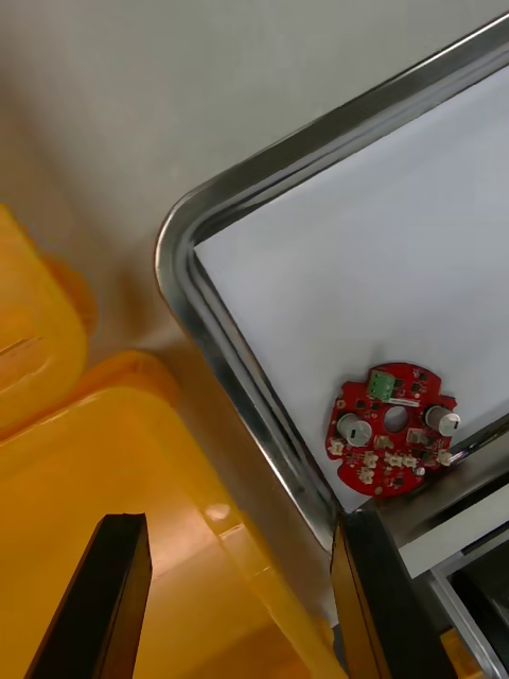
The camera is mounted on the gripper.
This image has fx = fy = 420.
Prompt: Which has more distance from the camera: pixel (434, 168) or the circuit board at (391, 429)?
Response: circuit board at (391, 429)

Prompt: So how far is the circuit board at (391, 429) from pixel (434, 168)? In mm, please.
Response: 162

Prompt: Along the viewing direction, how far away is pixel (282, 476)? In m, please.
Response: 0.241

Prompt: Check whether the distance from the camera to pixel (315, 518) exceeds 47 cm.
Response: no

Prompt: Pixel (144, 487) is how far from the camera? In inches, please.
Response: 10.1

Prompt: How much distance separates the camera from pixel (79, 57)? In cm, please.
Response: 19.2

